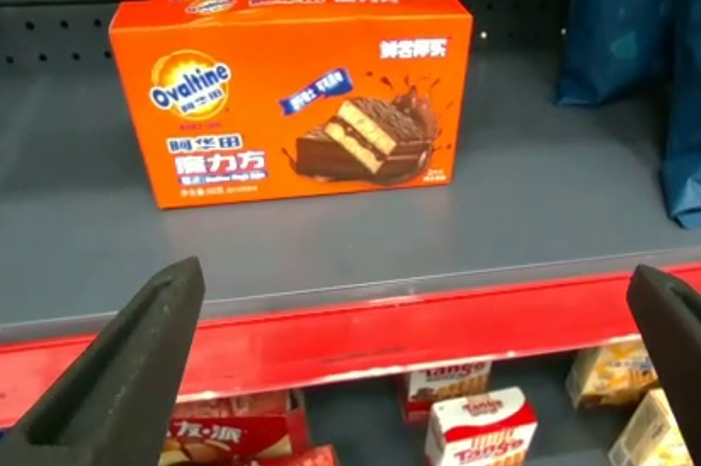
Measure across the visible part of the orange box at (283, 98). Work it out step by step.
Actual size ≈ 18.0 cm
Endpoints: (129, 105), (464, 91)
Size in pixels = sqrt((464 - 129)^2 + (105 - 91)^2) = 335 px
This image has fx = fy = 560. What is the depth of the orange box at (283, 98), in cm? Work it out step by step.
Depth = focal length * actual size / size in pixels = 560 * 18.0 / 335 = 30.1 cm
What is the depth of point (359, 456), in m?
0.668
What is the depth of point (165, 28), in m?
0.271
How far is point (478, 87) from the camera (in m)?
0.464
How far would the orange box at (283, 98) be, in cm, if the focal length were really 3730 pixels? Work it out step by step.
Depth = focal length * actual size / size in pixels = 3730 * 18.0 / 335 = 200.4 cm
